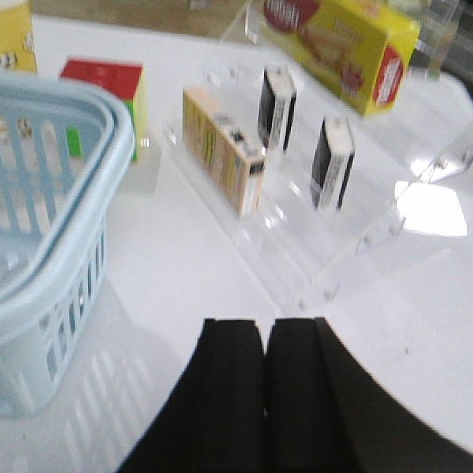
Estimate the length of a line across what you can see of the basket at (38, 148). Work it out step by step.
Physical span ≈ 24.4 cm
Edge pixels: (38, 78), (38, 409)
Apparent span = 409 - 78 = 331 px
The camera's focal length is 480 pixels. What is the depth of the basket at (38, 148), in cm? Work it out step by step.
Distance = focal length · physical span / apparent span = 480 · 24.4 / 331 = 35.4 cm
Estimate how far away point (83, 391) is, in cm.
39.2
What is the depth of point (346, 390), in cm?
8.3
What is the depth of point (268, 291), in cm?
48.5
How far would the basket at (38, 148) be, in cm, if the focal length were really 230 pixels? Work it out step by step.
Distance = focal length · physical span / apparent span = 230 · 24.4 / 331 = 17.0 cm
